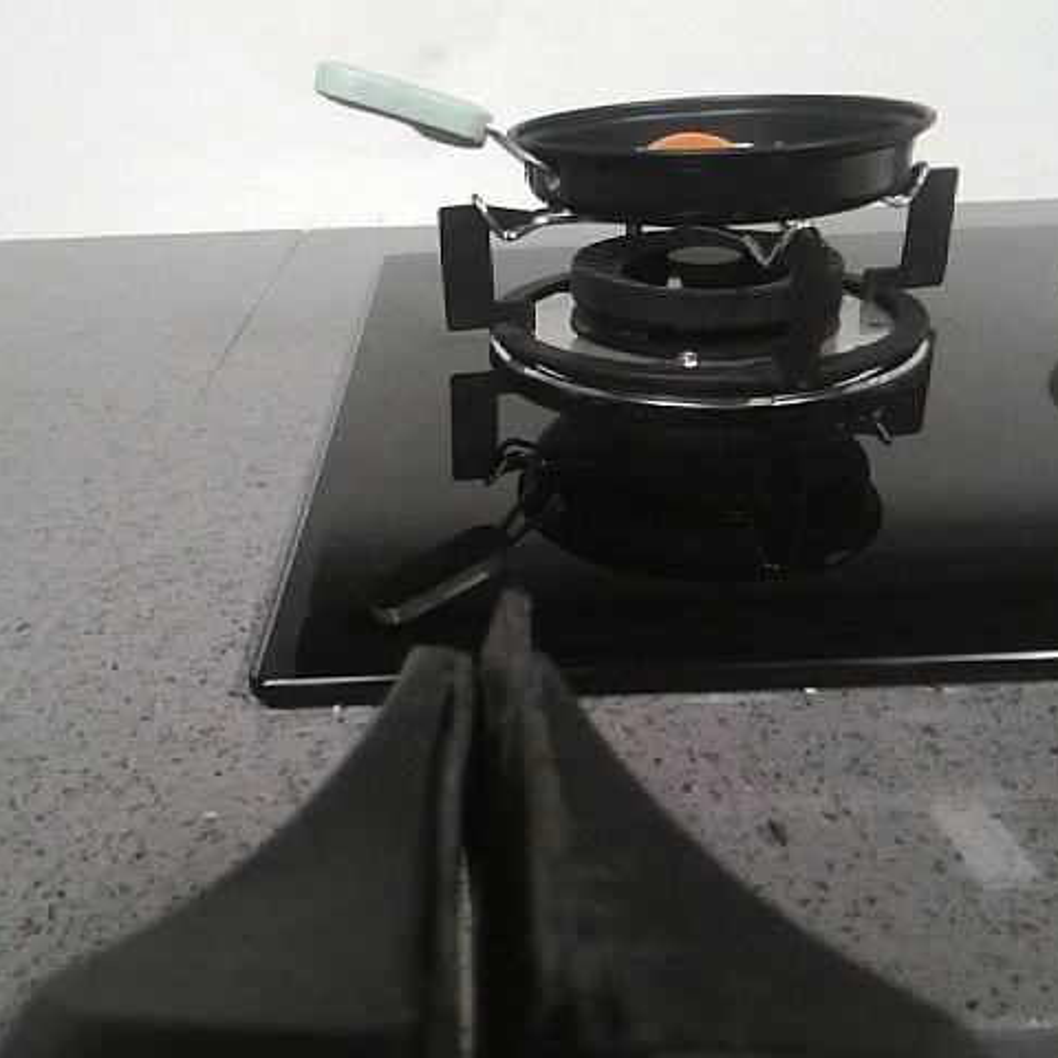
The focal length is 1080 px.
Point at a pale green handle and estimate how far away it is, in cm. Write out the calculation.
Location: (404, 104)
Endpoints: (315, 78), (488, 132)
Span in the image = √((488 − 315)² + (132 − 78)²) = 181 px
Actual span ≈ 6.3 cm
Depth = focal length × actual span ÷ span in the image = 1080 × 6.3 ÷ 181 = 37.6 cm
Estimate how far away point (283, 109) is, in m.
0.676
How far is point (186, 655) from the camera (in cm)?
26.7
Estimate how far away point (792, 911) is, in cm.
18.9
